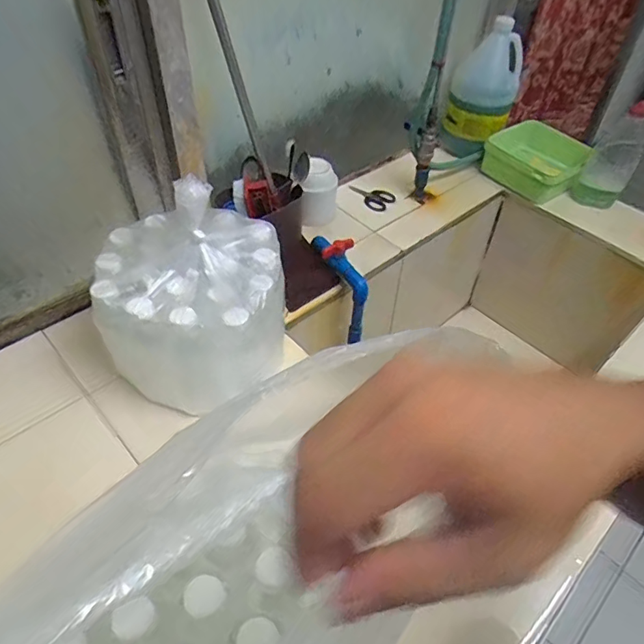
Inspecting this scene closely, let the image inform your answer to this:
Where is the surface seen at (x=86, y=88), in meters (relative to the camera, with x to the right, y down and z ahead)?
(-0.314, -0.312, 0.662)

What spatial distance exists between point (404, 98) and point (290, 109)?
1.215ft

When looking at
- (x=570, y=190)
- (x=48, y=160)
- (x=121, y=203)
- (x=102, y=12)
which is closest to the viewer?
(x=102, y=12)

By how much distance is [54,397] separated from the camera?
2.361 feet

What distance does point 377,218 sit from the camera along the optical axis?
114.2 centimetres

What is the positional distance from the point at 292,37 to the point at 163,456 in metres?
0.833

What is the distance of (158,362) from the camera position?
2.095 feet

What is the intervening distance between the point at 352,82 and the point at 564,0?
2.640ft

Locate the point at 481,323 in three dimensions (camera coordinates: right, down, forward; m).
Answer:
(0.455, 0.005, 1.419)

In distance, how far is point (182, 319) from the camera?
0.597m

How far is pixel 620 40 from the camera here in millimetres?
2162

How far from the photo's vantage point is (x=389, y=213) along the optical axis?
113.7cm

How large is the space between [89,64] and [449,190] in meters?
0.810

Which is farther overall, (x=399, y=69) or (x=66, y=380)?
(x=399, y=69)

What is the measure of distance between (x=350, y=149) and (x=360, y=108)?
0.408ft

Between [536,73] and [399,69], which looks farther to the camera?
[536,73]

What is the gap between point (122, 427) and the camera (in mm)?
690

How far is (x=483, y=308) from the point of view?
1.369 m

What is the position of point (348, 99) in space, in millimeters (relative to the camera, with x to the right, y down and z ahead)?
(59, -489, 1089)

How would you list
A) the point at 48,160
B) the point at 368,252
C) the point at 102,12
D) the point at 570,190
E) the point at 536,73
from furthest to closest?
the point at 536,73, the point at 570,190, the point at 368,252, the point at 48,160, the point at 102,12

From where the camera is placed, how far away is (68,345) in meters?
0.776

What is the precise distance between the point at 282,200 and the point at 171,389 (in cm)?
44.1

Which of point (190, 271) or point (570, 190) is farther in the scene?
point (570, 190)
